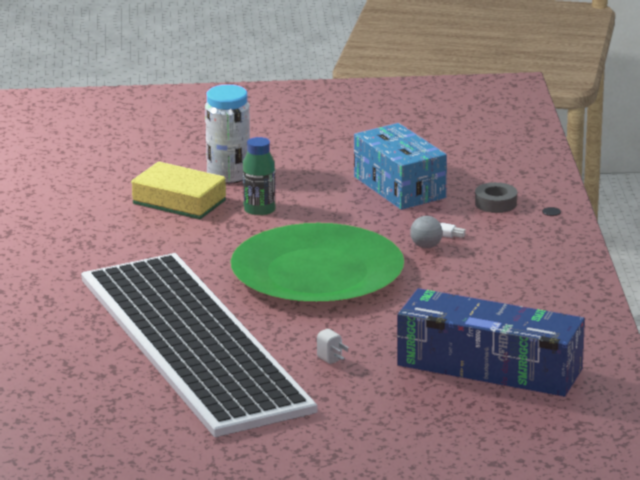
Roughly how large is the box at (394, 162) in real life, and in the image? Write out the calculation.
Physical size ≈ 15.2 cm
Endpoints: (354, 136), (445, 196)
Size in pixels = sqrt((445 - 354)^2 + (196 - 136)^2) = 109 px
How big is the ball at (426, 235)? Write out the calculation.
Physical size ≈ 4.2 cm
Endpoints: (426, 216), (426, 248)
Size in pixels = 248 - 216 = 32 px
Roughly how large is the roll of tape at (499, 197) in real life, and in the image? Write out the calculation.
Physical size ≈ 5.5 cm
Endpoints: (475, 197), (516, 197)
Size in pixels = 516 - 475 = 41 px
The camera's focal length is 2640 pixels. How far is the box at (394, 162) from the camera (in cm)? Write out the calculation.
Distance from the camera = focal length * physical size / size in pixels = 2640 * 15.2 / 109 = 368.1 cm
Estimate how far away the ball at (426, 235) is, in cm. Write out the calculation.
Distance from the camera = focal length * physical size / size in pixels = 2640 * 4.2 / 32 = 346.5 cm
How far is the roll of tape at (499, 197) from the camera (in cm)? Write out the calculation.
Distance from the camera = focal length * physical size / size in pixels = 2640 * 5.5 / 41 = 354.1 cm
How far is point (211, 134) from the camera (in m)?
3.615
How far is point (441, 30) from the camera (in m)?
4.549
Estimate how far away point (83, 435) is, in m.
3.039
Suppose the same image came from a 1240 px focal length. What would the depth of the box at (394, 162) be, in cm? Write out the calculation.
Distance from the camera = focal length * physical size / size in pixels = 1240 * 15.2 / 109 = 172.9 cm
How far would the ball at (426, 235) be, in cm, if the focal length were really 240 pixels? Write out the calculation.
Distance from the camera = focal length * physical size / size in pixels = 240 * 4.2 / 32 = 31.5 cm
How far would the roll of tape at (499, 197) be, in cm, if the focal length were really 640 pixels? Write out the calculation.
Distance from the camera = focal length * physical size / size in pixels = 640 * 5.5 / 41 = 85.9 cm
